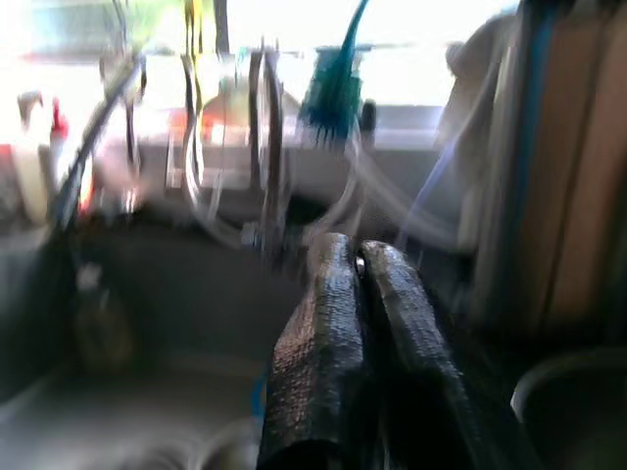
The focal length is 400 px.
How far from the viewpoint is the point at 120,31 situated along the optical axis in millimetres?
570

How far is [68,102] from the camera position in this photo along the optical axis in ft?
2.01

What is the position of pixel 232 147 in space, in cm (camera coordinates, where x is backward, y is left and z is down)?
(-56.2, 11.0, -11.9)

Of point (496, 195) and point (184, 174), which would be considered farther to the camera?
point (184, 174)

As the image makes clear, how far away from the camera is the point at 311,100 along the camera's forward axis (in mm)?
361

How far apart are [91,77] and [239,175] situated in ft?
0.95

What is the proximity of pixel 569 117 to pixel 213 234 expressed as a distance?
0.42 metres

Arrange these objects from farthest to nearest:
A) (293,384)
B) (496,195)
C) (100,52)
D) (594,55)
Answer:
(100,52) > (496,195) > (594,55) > (293,384)

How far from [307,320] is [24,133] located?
0.74 meters

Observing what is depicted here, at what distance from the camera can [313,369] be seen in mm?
56

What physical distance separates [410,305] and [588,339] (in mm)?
296

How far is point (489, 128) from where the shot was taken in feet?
1.13

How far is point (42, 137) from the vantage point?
1.993 feet

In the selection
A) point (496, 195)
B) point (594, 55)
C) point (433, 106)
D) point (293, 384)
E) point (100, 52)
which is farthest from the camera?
point (100, 52)

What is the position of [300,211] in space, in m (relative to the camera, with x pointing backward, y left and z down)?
(-0.553, 0.013, -0.027)

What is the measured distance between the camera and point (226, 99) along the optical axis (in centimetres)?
53.7

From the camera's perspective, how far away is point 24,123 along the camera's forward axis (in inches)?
24.52

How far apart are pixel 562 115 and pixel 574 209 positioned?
0.06m

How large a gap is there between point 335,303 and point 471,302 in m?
0.30

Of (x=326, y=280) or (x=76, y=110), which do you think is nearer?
(x=326, y=280)

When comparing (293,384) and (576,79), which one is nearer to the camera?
(293,384)

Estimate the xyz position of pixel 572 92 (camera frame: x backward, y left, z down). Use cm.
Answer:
(-24.5, -16.7, -8.7)

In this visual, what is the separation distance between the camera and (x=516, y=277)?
28.9 cm
